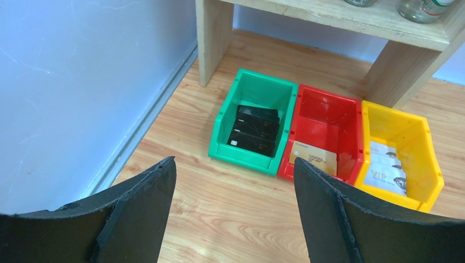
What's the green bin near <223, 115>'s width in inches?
4.7

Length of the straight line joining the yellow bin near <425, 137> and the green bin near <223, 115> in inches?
13.9

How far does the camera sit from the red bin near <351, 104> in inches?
17.7

